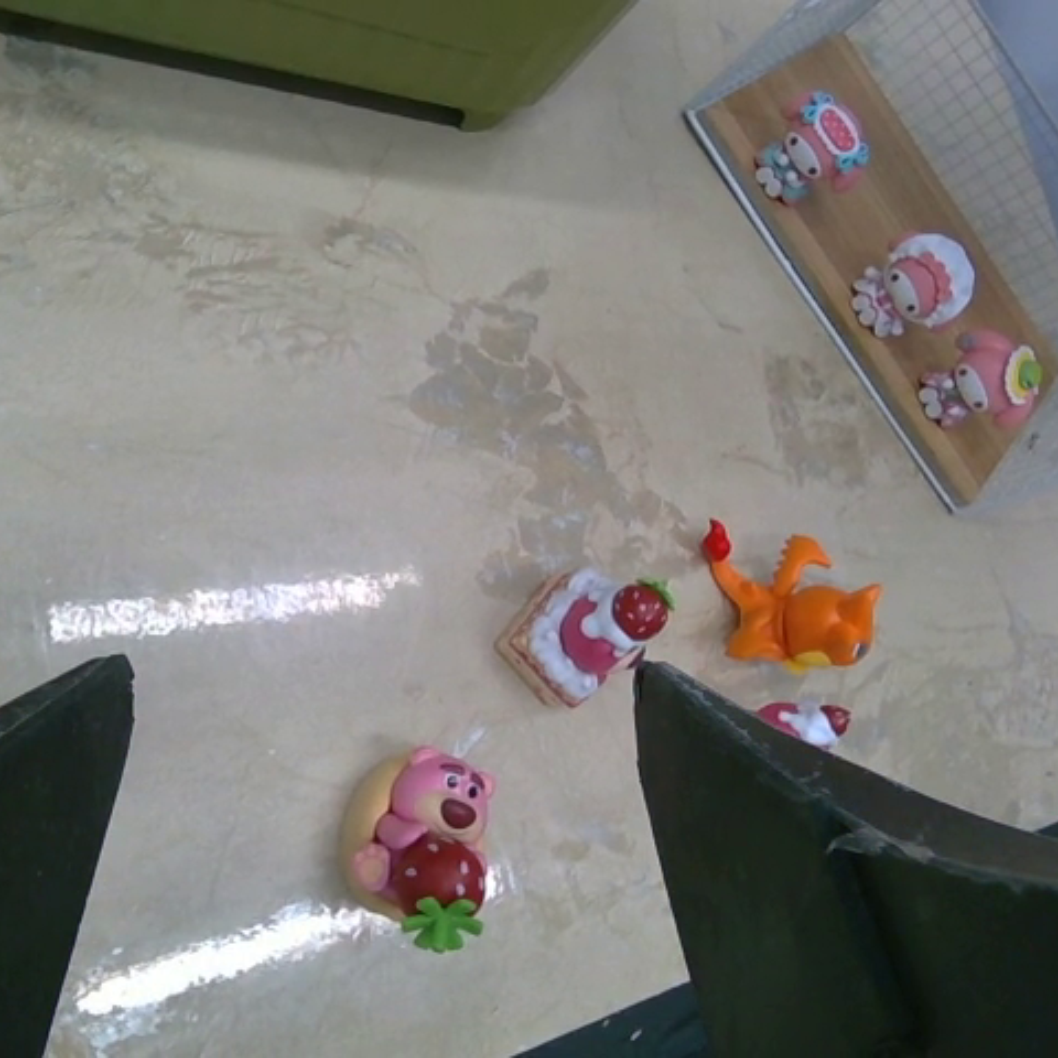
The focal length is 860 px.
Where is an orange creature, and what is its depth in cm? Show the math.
Location: (796, 613)
Opposite edges: (716, 588), (876, 616)
Apparent span = √((876 - 716)² + (616 - 588)²) = 162 px
Real span ≈ 7.3 cm
Depth = focal length × real span / apparent span = 860 × 7.3 / 162 = 38.8 cm
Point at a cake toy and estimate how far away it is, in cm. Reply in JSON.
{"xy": [585, 631], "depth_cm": 33.2}
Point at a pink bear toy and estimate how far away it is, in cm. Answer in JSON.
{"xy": [426, 825], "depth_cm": 29.8}
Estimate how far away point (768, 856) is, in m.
0.09
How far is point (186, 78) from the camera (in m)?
0.37
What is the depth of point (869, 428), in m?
0.52
